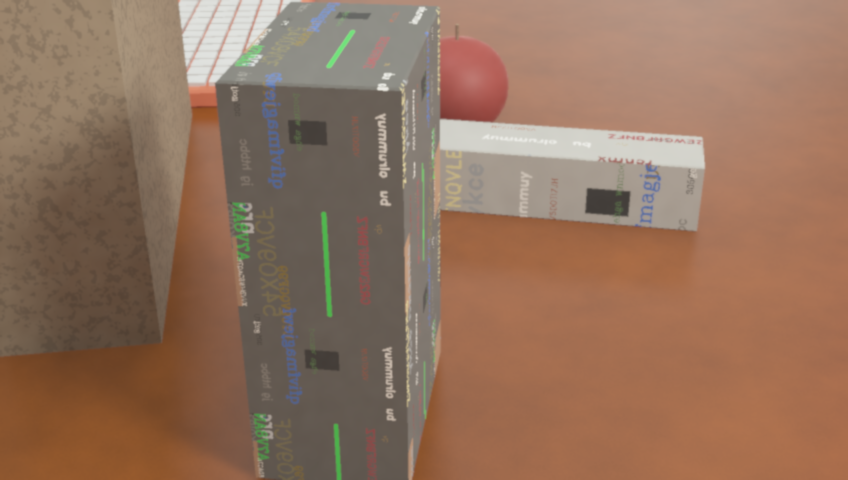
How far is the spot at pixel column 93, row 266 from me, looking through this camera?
Approx. 0.482m.
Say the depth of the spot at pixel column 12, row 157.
Approx. 0.453m.
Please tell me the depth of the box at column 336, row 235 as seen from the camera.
Approx. 0.363m.
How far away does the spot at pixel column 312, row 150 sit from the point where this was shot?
Approx. 0.349m.
